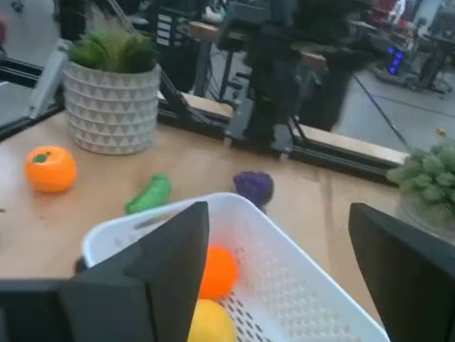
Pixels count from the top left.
Input: Turn this photo 90° to the right: does the lemon located at (211, 329) end up above or below the plant located at (448, 177)?
Options: above | below
Output: above
Input: If this picture were rotated 180 degrees, would the plant located at (448, 177) end up to the right or left of the lemon located at (211, 329)?
Options: right | left
Output: left
Input: If the plant located at (448, 177) and the lemon located at (211, 329) were slid sideways until both sat on one line of sight from the camera, which would block the view of the other, the lemon located at (211, 329) or the plant located at (448, 177)?
Options: the plant | the lemon
Output: the lemon
